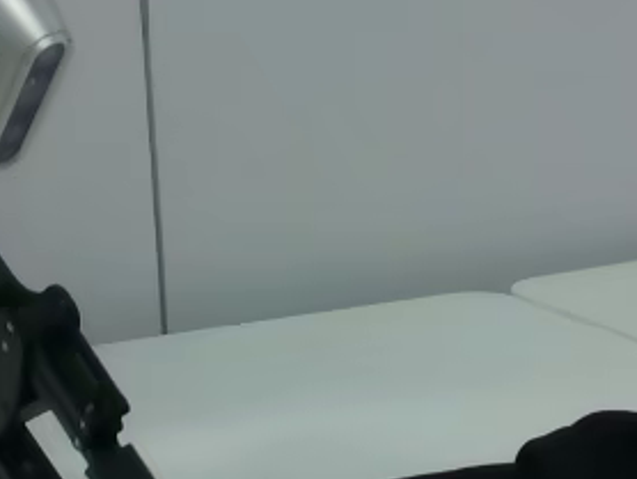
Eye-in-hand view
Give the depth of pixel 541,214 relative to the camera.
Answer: 960 millimeters from the camera.
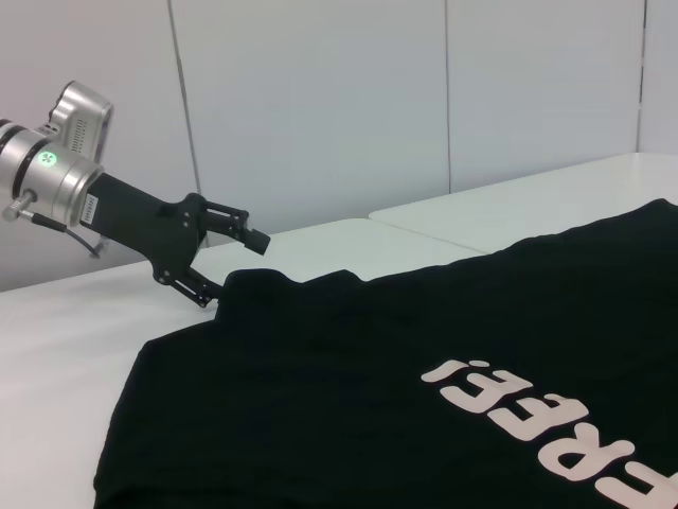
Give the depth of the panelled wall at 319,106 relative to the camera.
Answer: 885 millimeters from the camera.
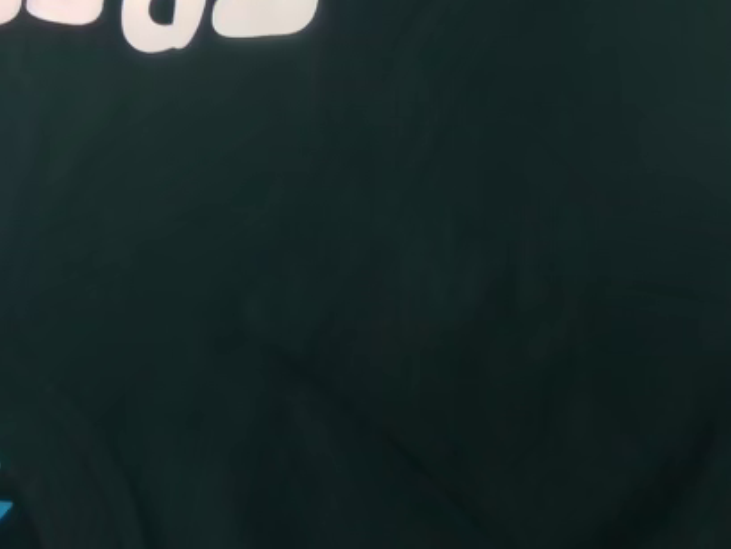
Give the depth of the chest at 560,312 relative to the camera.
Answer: 222 millimeters from the camera.
